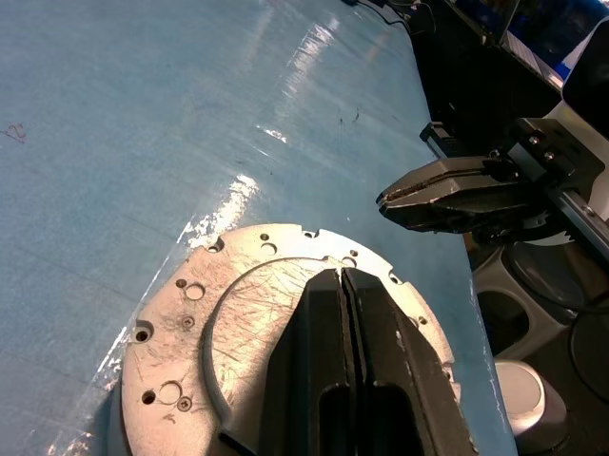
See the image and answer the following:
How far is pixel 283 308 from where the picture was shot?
103 mm

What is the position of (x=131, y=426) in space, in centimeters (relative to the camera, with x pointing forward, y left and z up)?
(8.0, 3.7, -4.2)

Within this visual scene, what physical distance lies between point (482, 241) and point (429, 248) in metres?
0.105

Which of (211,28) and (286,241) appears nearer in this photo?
(286,241)

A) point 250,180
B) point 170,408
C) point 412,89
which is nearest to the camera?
point 170,408

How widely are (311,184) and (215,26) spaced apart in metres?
0.190

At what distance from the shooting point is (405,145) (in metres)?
0.380

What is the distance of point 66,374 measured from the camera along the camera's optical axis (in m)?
0.122

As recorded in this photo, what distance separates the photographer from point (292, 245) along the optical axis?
0.411 ft

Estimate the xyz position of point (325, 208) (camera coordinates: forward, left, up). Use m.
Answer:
(0.250, -0.014, 0.016)

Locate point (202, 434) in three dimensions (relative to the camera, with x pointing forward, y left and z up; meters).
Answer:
(0.081, 0.022, -0.044)

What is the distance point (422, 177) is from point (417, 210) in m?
0.017

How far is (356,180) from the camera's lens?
0.951 ft

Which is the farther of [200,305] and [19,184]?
[19,184]

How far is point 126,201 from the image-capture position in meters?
0.175

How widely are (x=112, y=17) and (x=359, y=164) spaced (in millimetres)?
209

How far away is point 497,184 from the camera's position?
15.6 centimetres

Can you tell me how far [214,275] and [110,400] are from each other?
0.199ft

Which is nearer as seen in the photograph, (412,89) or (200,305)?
(200,305)

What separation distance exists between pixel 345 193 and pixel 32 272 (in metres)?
0.193

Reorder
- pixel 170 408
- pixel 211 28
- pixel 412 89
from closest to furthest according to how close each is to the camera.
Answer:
pixel 170 408, pixel 211 28, pixel 412 89

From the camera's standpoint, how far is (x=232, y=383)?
0.085 meters

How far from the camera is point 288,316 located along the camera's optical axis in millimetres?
101
